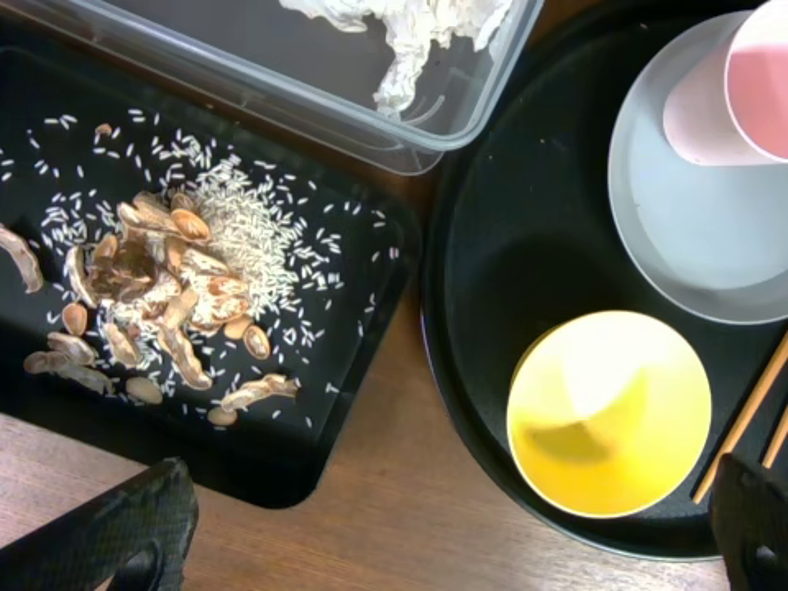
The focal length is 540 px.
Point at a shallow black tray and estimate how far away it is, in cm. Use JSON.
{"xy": [256, 460], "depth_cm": 32.4}
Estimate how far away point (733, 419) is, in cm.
36.0
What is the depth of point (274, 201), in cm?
30.9
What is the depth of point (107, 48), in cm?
28.8
